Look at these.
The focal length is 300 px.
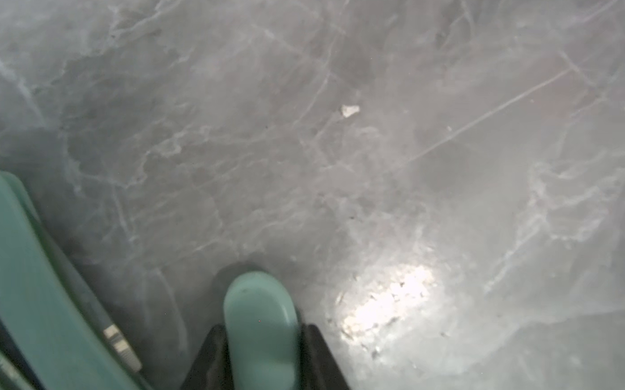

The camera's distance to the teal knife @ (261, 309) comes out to 80 mm.
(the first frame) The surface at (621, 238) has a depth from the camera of 112 mm.
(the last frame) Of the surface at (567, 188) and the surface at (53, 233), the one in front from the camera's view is the surface at (53, 233).
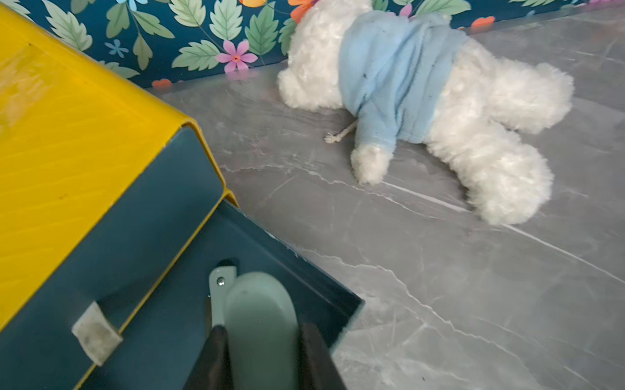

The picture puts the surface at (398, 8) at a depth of 434 mm.
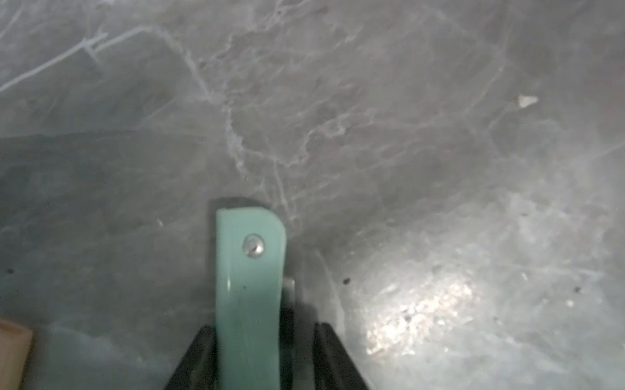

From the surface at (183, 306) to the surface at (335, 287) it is 44 mm.
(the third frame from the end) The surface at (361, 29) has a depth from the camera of 98 mm.
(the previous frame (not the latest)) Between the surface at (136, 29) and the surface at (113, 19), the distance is 29 mm.
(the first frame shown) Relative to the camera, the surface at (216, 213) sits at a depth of 90 mm.
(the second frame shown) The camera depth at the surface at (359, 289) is 325 mm.
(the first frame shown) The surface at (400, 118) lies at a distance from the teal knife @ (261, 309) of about 69 mm.
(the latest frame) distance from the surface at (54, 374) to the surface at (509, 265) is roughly 134 mm
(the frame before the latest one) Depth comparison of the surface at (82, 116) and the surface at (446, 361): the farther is the surface at (446, 361).
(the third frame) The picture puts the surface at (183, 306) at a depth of 85 mm.
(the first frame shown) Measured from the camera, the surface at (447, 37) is 102 mm away.
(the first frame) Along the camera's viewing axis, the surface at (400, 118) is 100 mm out.
